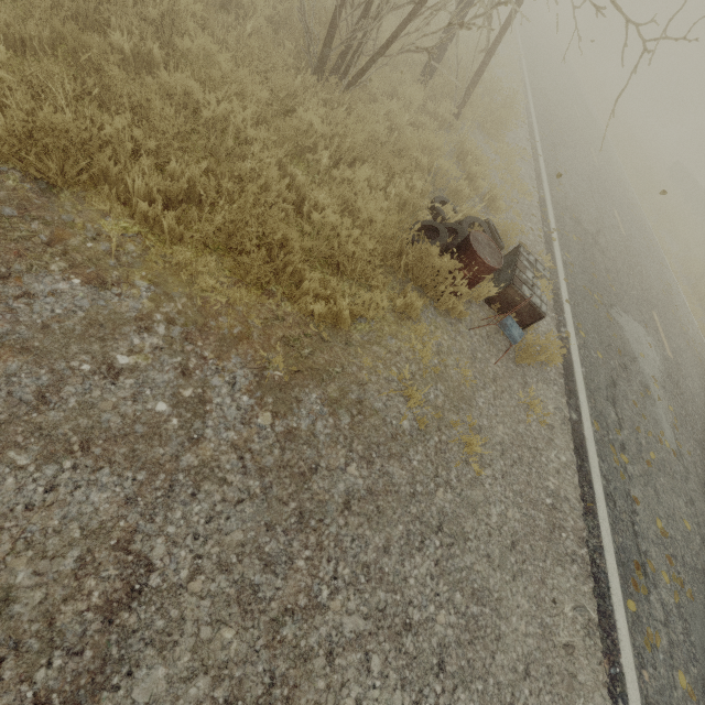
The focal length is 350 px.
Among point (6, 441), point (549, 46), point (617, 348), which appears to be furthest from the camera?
point (549, 46)

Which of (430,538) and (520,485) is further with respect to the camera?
(520,485)

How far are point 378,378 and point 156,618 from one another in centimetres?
260

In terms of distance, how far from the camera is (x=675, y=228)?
18172 mm

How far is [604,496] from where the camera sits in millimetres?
4645

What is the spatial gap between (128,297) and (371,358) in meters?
2.37

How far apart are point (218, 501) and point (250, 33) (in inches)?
273

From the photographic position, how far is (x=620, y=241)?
415 inches

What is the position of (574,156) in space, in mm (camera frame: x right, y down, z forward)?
(7915, -6973, 12570)

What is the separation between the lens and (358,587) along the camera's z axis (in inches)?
108

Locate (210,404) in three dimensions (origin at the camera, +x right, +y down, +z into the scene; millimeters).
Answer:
(-1187, 439, 2955)

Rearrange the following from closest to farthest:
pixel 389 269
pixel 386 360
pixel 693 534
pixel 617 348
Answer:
pixel 386 360
pixel 389 269
pixel 693 534
pixel 617 348

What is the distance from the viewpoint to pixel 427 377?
4164mm

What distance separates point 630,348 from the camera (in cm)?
721

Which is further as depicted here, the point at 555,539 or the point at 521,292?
the point at 521,292

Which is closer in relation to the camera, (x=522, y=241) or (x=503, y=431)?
(x=503, y=431)

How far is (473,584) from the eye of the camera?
3.26m

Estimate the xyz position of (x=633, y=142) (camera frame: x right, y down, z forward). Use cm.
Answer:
(1871, -1395, 2344)

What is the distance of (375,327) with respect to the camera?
164 inches

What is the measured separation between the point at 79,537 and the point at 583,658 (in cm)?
461

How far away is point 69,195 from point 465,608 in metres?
5.05

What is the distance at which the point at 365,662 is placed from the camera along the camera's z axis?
2.54 m

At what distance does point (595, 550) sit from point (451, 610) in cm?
234
